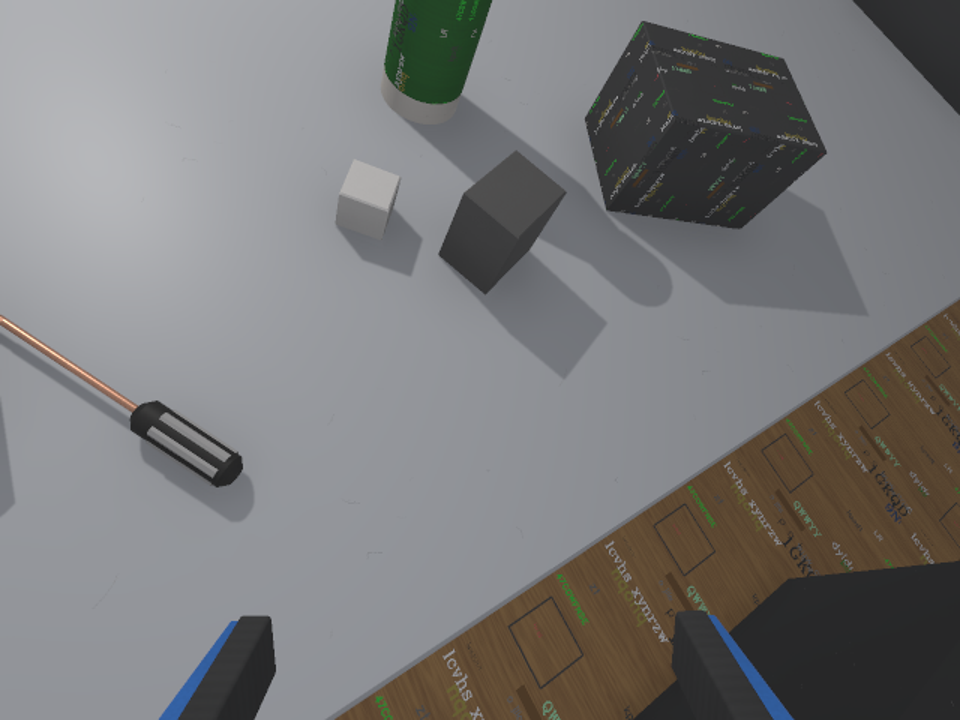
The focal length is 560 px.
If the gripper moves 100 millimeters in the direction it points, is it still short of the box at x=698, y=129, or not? Yes
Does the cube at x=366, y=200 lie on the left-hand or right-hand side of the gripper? left
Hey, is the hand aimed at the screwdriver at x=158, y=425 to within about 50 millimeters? No
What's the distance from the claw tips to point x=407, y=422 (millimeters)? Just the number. 134
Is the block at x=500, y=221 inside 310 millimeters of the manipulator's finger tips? Yes
